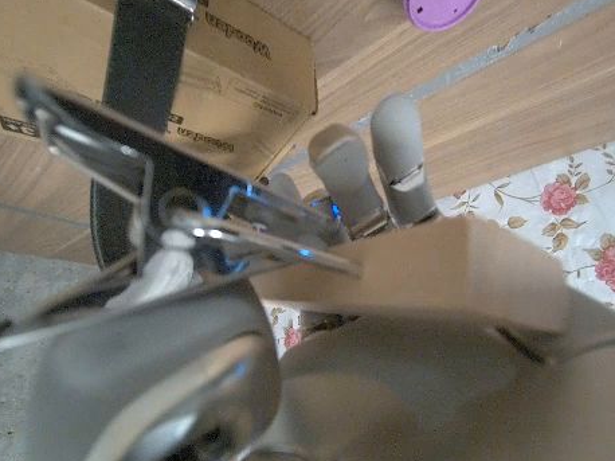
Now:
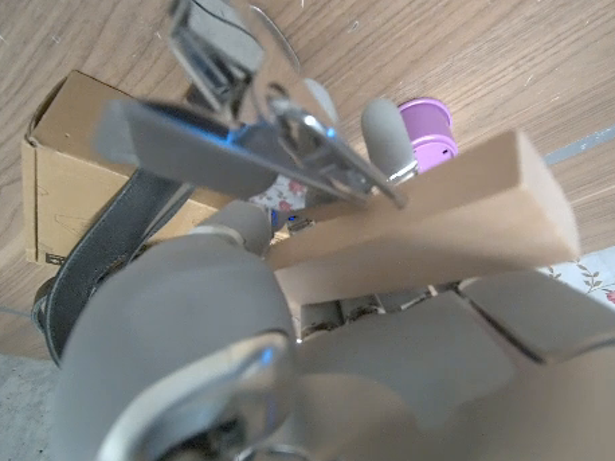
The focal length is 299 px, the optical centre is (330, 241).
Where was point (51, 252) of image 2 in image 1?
[3, 113]
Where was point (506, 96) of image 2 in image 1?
out of view
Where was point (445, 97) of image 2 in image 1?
out of view
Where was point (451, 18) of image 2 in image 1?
out of view
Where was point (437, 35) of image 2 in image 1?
out of view
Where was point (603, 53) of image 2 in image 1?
out of view
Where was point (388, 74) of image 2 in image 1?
out of view
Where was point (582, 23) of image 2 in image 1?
out of view
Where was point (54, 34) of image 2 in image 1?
out of view
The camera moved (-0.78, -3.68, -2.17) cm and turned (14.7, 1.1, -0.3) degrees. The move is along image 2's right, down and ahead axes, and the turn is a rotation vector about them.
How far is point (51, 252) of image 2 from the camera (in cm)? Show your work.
Match in image 1: (3, 113)
Lens distortion: small, but non-square pixels can throw off triangulation
Depth ≈ 24.2 cm
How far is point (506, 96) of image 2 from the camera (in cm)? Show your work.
Match in image 1: out of view, so can't triangulate
Depth ≈ 24.7 cm
